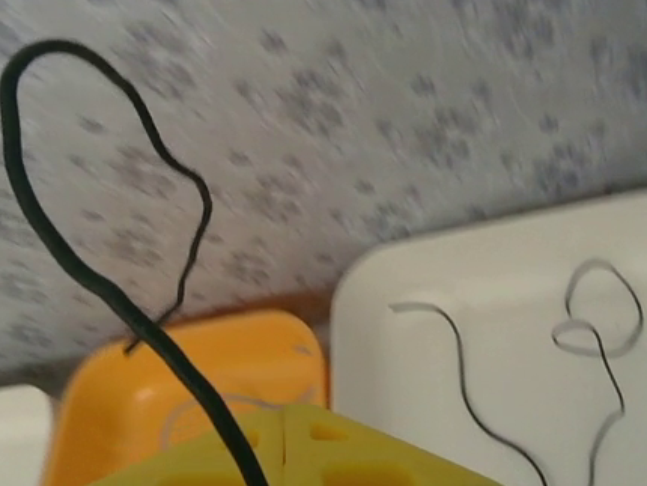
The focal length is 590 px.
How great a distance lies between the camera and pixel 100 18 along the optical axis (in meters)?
0.265

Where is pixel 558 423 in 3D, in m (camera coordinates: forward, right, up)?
(0.404, 0.154, -0.118)

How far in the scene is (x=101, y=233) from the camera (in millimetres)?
406

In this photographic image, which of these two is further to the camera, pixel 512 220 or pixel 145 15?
pixel 512 220

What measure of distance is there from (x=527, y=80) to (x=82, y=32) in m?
0.232

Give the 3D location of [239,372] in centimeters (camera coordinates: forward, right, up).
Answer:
(51.1, -7.3, -11.2)

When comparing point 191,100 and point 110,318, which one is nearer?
point 191,100

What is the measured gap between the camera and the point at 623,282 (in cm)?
42.5

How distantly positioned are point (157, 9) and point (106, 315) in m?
0.314

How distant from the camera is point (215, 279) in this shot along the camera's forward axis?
46.6 centimetres

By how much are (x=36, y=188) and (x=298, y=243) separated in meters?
0.183

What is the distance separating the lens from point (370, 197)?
39.6 cm

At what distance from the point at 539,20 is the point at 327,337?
0.307m

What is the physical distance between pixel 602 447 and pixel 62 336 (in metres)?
0.442

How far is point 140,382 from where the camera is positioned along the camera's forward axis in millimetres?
533

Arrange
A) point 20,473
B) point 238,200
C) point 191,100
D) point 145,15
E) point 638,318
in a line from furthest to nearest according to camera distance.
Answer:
point 20,473, point 638,318, point 238,200, point 191,100, point 145,15

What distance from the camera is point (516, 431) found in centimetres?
41.1

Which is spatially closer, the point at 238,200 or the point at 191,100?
the point at 191,100

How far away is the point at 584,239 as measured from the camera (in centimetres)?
41.1

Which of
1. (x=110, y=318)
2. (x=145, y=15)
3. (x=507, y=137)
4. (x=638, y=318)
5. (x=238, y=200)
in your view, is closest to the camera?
(x=145, y=15)

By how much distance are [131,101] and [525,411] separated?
12.79 inches

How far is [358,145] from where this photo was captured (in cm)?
35.3

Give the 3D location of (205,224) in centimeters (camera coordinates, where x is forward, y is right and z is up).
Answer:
(40.4, -8.2, 1.3)
